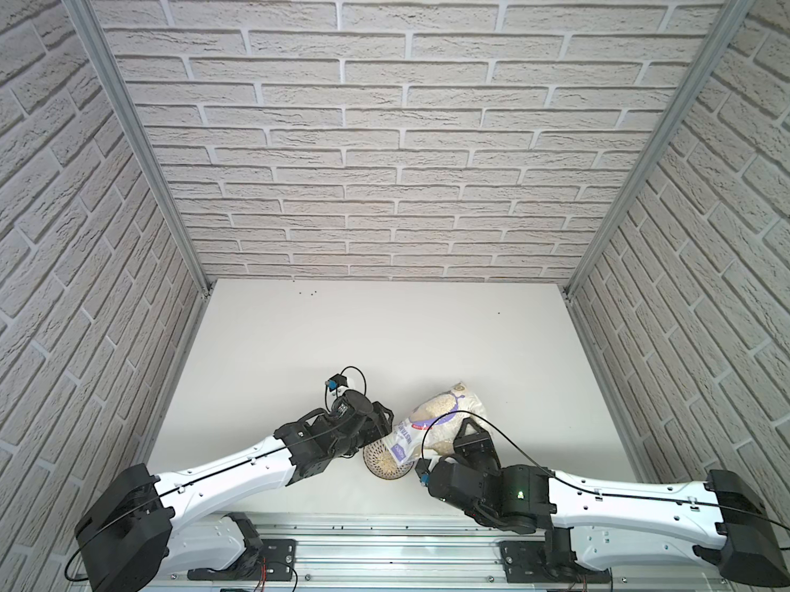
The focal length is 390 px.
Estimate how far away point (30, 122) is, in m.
0.613
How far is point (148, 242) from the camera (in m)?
0.962
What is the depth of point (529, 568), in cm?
74.1
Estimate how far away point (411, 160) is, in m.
0.940
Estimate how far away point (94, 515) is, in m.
0.442
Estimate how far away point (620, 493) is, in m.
0.487
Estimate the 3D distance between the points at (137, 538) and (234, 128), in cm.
83.1
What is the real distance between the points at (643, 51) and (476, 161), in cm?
36.4
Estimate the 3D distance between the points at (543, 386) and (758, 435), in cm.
41.8
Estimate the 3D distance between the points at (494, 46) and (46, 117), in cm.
82.0
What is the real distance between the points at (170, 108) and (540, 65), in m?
0.792
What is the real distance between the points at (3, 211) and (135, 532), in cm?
50.6
